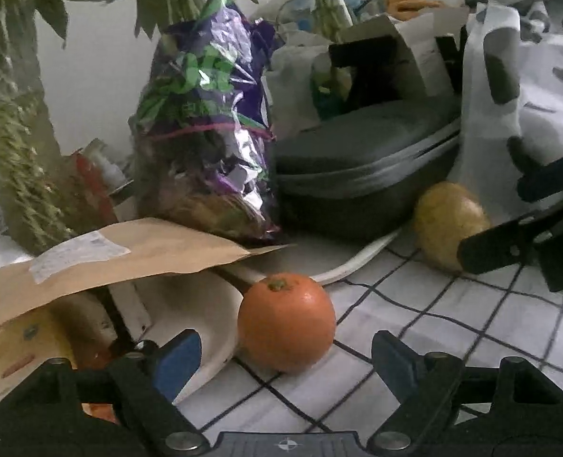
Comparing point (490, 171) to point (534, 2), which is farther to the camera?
point (534, 2)

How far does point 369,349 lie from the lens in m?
0.180

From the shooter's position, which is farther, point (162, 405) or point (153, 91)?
point (153, 91)

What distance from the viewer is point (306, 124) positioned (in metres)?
0.442

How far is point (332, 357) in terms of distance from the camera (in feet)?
0.600

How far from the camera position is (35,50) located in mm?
217

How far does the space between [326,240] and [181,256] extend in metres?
0.115

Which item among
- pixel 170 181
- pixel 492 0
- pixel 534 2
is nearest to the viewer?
pixel 170 181

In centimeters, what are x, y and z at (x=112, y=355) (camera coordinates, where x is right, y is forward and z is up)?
(-11.1, 20.1, -8.1)

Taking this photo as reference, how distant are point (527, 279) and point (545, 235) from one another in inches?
4.86

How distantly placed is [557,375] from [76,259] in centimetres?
26.7

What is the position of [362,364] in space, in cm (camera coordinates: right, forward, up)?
(4.3, 17.4, -7.2)

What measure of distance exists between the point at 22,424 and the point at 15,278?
15.6 centimetres

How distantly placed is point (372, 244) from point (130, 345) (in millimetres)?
177

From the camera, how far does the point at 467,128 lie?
248mm

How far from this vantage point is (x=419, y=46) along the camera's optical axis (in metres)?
0.358

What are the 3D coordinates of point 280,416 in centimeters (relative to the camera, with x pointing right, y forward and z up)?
(-0.1, 15.5, -9.2)

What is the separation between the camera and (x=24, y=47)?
0.203 metres

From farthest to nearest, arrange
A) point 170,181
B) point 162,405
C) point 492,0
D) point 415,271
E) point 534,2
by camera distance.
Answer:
point 492,0 → point 534,2 → point 170,181 → point 415,271 → point 162,405

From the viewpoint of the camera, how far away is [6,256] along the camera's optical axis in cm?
22.2

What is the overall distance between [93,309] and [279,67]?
0.384 metres

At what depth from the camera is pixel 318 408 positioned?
15.5 cm

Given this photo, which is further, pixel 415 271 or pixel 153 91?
pixel 153 91
